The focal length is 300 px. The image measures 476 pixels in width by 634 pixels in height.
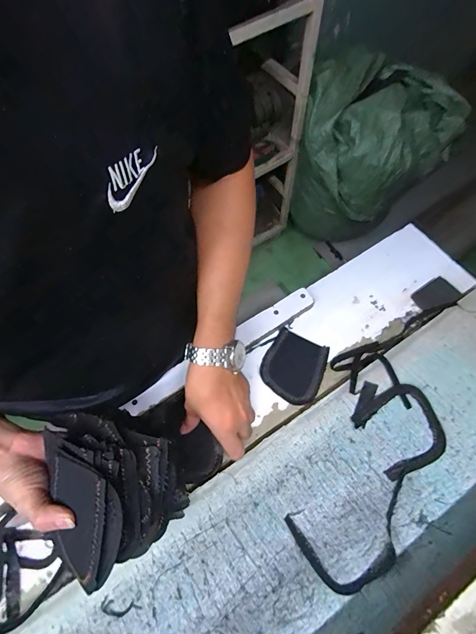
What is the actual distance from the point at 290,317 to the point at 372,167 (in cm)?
87.0

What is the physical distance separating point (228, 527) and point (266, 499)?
0.056 meters

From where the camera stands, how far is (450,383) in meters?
0.427

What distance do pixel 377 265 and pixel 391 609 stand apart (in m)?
0.484

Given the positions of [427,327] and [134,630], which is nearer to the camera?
[134,630]

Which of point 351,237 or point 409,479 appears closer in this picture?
point 409,479

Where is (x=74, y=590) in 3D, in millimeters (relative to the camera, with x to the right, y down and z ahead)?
(-191, 321, 346)

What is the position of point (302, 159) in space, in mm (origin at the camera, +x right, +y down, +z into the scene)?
(273, -669, 1253)

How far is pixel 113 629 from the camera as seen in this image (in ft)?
1.084

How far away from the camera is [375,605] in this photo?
32.9 cm

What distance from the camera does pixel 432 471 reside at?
38.0 cm

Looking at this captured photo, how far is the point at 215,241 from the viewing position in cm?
33.8

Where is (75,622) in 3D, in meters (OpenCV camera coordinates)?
(-0.184, 0.345, 0.333)

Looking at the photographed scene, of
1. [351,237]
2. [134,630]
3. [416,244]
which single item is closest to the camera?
[134,630]

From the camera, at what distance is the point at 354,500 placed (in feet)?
1.219

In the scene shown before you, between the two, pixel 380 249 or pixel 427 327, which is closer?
pixel 427 327

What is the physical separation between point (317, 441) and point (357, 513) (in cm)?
9.2

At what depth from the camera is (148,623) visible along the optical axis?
331mm

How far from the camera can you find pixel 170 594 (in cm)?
34.1

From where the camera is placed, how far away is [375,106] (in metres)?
0.973

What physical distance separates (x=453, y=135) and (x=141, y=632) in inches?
62.43

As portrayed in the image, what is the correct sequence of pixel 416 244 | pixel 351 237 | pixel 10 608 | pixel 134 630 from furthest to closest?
pixel 351 237, pixel 416 244, pixel 10 608, pixel 134 630

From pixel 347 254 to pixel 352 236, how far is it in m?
0.116
